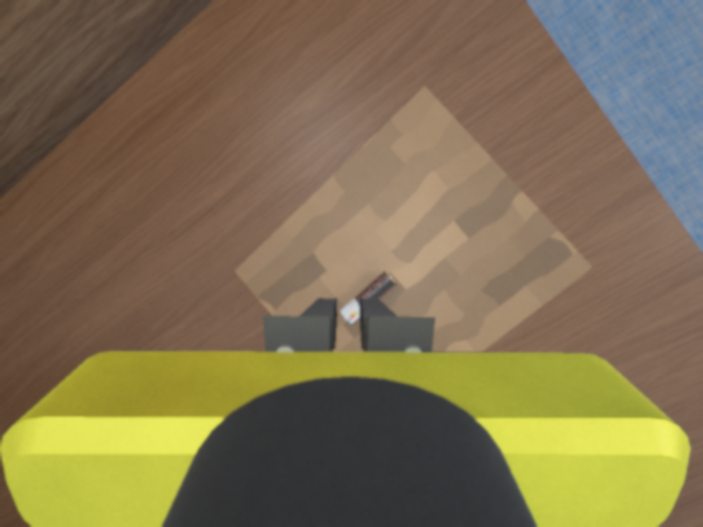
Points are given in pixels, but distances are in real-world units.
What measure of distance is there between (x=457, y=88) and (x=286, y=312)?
324mm

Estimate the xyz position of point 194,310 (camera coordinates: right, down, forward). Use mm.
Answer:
(-206, 62, 486)

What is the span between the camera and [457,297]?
1.383 feet

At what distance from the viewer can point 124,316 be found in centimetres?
50.7

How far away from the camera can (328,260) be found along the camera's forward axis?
44.6cm

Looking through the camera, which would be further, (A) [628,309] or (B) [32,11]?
(B) [32,11]

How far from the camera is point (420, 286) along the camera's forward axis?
428 mm

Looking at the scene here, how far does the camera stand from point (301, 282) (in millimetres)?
455

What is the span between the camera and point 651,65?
99.0 centimetres

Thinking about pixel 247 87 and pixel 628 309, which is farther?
pixel 247 87

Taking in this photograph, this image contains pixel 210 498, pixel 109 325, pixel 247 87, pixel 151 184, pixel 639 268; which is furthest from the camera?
pixel 109 325

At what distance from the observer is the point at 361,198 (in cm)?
43.2

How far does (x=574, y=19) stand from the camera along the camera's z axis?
1.01 m

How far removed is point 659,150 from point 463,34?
938mm

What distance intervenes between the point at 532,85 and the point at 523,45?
4.2cm

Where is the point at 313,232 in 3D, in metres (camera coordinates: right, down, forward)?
(-0.045, -0.037, 0.446)

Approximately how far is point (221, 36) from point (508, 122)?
351 mm
